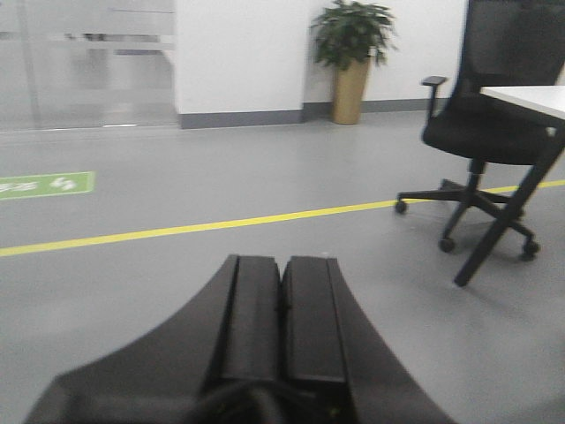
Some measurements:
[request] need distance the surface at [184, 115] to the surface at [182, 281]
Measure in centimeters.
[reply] About 193.6 cm.
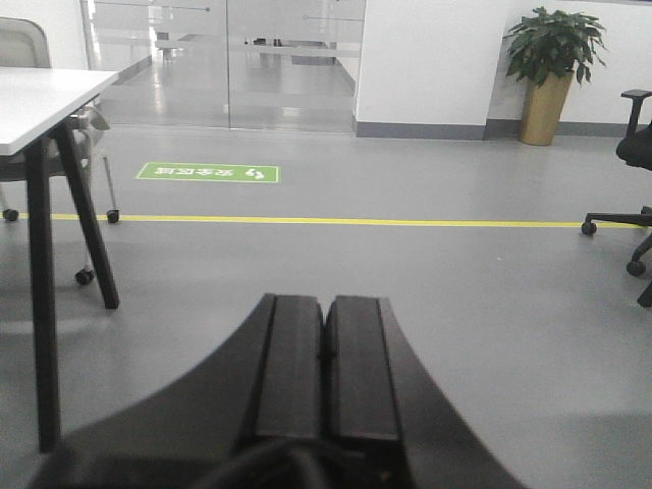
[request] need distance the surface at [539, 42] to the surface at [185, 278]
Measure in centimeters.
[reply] About 288.3 cm.
